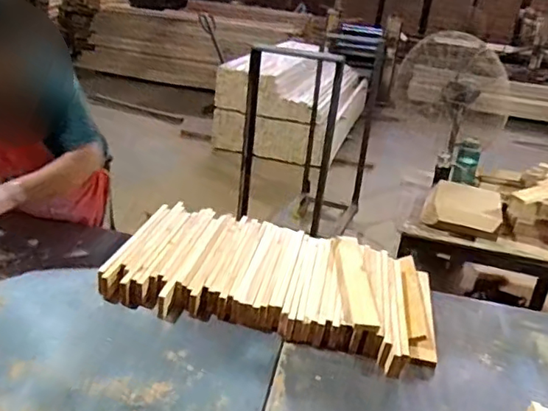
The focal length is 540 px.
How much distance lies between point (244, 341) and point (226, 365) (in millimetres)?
108

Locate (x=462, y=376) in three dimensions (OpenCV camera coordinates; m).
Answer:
(0.462, 0.419, 1.321)

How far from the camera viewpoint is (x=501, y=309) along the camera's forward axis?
65.62 inches

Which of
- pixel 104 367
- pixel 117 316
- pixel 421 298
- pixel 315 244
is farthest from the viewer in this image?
pixel 315 244

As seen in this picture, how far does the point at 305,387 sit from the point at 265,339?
0.179 meters

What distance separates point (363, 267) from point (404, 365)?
39.2cm

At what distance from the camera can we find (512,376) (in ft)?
4.438

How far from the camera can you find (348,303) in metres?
1.460

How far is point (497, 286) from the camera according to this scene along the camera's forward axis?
248.4cm

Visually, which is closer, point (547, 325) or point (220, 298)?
point (220, 298)

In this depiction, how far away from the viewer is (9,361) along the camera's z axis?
117.5cm

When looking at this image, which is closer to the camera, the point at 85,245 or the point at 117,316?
the point at 117,316

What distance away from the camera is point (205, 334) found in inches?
53.57

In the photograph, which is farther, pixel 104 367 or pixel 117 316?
pixel 117 316

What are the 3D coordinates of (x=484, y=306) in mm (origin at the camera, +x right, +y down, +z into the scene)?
(639, 308, 1644)

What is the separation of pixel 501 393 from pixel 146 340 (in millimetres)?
860

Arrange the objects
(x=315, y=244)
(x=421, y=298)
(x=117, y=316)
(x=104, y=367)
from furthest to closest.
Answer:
(x=315, y=244) → (x=421, y=298) → (x=117, y=316) → (x=104, y=367)

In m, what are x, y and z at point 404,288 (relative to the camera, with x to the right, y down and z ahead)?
(0.384, 0.245, 1.598)

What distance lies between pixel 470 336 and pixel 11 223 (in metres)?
1.371

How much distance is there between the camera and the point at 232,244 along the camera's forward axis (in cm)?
167.0

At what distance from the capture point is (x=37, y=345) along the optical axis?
1244mm

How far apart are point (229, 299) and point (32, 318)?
0.485 metres

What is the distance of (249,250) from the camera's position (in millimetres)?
1652
